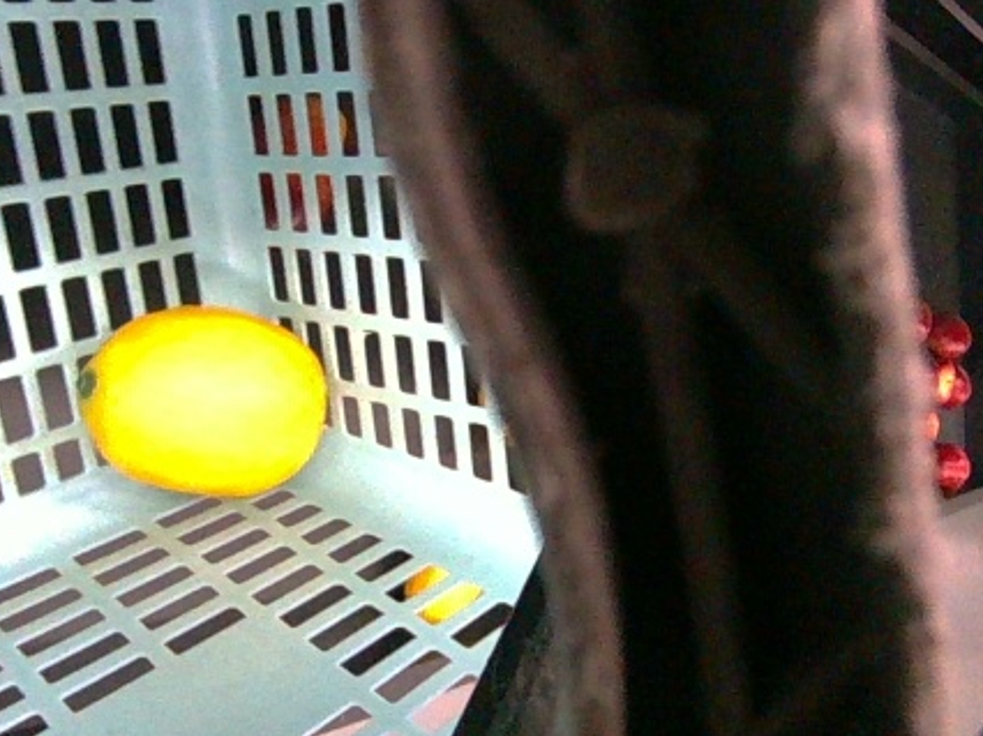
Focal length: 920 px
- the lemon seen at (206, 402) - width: 8.1 centimeters.
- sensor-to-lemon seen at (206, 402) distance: 30.4 centimeters.
